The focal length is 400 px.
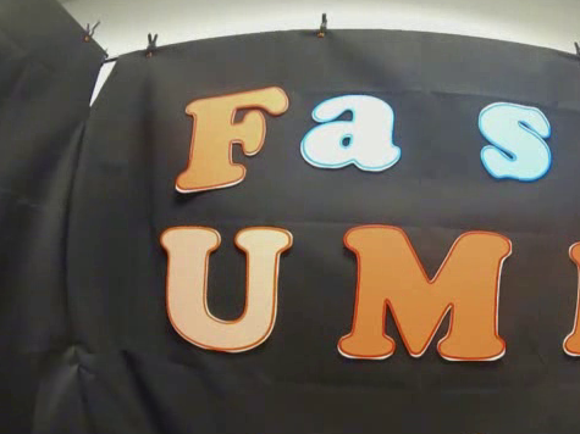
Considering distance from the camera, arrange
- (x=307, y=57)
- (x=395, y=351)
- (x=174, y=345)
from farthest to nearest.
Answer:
(x=307, y=57), (x=174, y=345), (x=395, y=351)

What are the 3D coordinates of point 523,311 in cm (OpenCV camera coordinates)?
(47.6, 21.1, 67.4)

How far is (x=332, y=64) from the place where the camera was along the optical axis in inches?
37.88

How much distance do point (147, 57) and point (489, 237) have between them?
3.727ft

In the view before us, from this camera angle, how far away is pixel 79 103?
3.142ft

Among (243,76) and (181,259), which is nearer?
(181,259)

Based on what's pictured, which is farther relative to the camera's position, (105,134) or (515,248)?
(105,134)

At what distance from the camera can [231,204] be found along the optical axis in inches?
34.79

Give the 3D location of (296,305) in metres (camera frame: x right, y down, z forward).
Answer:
(0.010, 0.205, 0.781)

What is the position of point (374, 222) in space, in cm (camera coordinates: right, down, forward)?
(17.3, 1.1, 79.1)

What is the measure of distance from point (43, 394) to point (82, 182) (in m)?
0.603

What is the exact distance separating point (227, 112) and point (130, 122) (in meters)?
0.293

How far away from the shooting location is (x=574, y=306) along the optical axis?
651 millimetres

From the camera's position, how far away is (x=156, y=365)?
2.705ft

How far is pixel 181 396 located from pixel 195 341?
0.159 meters

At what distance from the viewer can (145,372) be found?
82.6 cm

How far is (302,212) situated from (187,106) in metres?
0.488

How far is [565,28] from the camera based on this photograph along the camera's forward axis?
0.921 m

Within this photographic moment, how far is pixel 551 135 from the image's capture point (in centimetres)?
76.9

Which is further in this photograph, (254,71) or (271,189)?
(254,71)

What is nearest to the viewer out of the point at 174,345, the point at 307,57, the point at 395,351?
the point at 395,351

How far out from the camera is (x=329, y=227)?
81.2 cm

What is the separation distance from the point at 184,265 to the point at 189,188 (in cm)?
20.8
